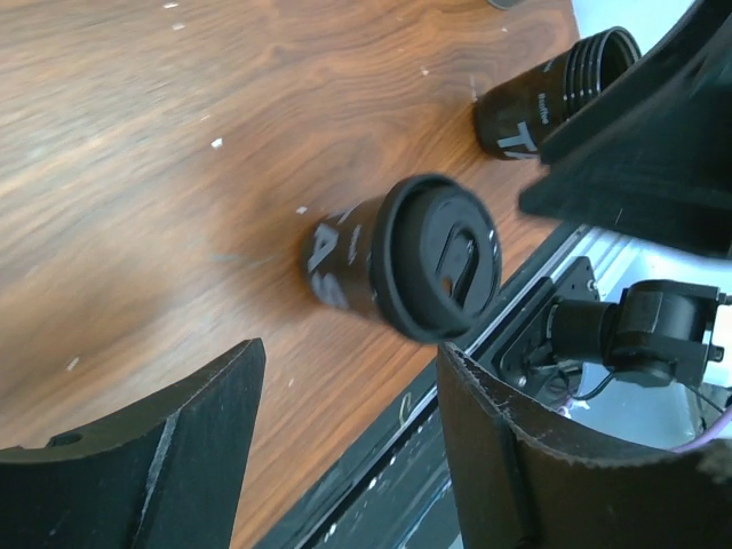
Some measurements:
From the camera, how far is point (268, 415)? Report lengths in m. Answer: The depth is 0.276 m.
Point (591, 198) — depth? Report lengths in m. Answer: Point (591, 198) sits about 0.176 m away.
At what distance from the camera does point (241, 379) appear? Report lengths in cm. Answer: Approximately 12.2 cm.
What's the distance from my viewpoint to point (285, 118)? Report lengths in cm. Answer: It's about 27.9 cm away.
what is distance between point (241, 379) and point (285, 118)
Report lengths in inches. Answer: 8.0 in
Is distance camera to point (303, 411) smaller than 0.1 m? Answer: No.
